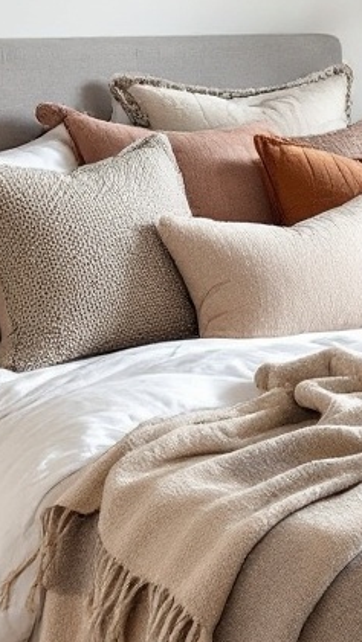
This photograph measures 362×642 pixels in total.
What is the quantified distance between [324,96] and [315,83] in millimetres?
67

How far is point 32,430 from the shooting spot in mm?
2568

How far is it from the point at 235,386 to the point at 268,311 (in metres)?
0.43

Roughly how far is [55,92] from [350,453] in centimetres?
180

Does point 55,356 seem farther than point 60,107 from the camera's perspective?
No

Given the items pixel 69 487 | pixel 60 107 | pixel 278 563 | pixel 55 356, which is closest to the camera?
pixel 278 563

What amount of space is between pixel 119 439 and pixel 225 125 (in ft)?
4.91

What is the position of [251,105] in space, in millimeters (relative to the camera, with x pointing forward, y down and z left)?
(3913, -550, -179)

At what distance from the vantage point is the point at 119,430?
8.21 ft

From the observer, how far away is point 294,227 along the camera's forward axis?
3.26 meters

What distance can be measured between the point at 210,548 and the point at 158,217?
1.26 m

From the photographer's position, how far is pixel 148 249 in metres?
3.13

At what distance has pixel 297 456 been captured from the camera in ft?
7.34

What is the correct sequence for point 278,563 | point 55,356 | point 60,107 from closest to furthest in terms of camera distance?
1. point 278,563
2. point 55,356
3. point 60,107

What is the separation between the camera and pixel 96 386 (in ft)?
8.89

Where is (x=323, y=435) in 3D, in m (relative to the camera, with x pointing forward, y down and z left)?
(2.24, 0.17, -0.21)

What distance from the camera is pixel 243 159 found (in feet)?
11.6

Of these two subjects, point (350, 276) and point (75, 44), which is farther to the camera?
point (75, 44)

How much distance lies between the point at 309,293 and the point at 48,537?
3.45ft

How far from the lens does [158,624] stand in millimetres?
2036

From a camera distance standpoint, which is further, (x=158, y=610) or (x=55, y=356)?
(x=55, y=356)

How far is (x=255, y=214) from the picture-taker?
351 cm

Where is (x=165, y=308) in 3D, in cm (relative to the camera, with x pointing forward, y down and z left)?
(312, -2, 3)
